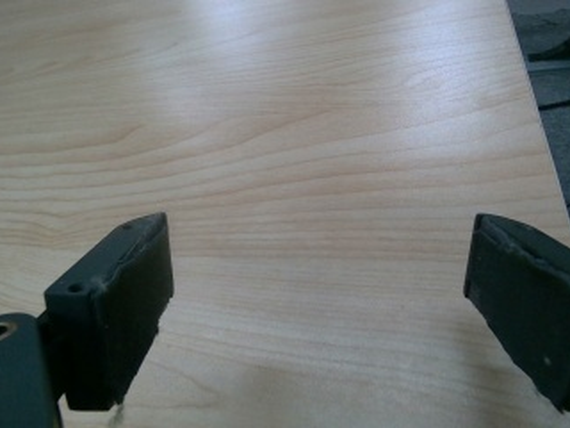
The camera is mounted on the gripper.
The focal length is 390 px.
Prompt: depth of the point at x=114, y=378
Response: 7 cm

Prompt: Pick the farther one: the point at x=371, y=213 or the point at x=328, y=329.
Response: the point at x=371, y=213

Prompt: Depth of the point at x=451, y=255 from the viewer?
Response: 12 cm

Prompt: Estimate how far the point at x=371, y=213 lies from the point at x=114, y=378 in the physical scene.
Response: 10 cm

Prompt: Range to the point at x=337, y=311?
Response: 12 cm

